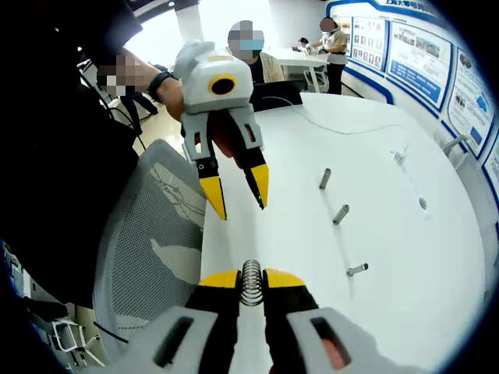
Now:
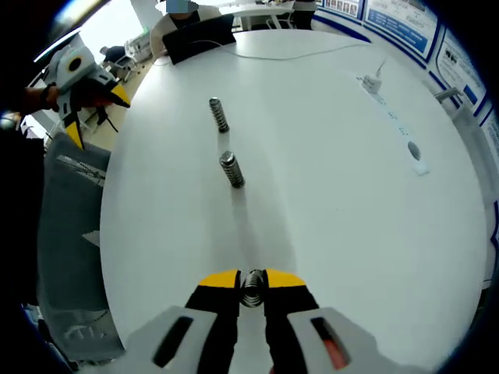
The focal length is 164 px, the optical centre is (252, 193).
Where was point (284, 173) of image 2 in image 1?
[357, 218]
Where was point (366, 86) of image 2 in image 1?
[396, 159]
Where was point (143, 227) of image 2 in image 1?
[266, 245]
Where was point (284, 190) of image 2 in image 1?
[358, 227]
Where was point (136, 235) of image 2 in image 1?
[258, 252]
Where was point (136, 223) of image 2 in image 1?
[258, 242]
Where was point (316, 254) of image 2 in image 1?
[374, 261]
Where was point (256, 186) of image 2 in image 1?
[344, 224]
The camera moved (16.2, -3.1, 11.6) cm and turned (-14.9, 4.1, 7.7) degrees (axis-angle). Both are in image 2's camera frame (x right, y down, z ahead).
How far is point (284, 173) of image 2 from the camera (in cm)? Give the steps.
Match in image 1: (357, 218)
Lens distortion: too large to triangulate
Estimated depth ≈ 19.3 cm
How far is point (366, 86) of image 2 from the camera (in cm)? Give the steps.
Match in image 1: (396, 159)
Lens distortion: too large to triangulate
Estimated depth ≈ 23.3 cm
